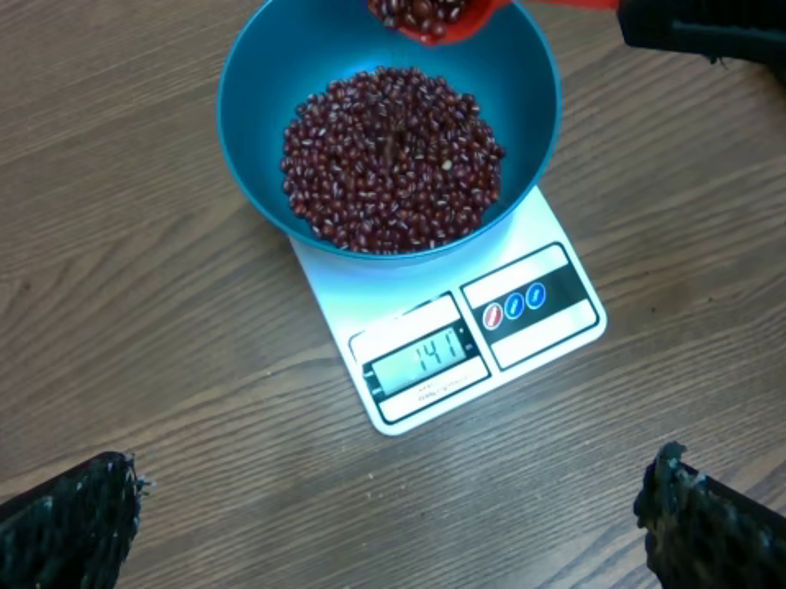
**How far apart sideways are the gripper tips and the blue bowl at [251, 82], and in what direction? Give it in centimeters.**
It comes to 7.7 centimeters left.

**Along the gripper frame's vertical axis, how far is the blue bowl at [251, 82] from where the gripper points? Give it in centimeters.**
The up/down move of the end effector in its own frame that lines it up with the blue bowl at [251, 82] is 5.0 centimeters up.

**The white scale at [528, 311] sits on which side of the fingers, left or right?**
It's right for the white scale at [528, 311].

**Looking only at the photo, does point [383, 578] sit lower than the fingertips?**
Yes.

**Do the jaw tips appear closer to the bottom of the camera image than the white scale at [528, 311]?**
Yes.

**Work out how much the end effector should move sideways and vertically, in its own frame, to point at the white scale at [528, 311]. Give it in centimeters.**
Move the gripper 7.8 centimeters right and 7.5 centimeters down.

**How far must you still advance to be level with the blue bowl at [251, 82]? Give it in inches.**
About 9.1 inches, forward only.

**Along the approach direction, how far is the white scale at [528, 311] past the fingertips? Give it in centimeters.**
About 20.9 centimeters.

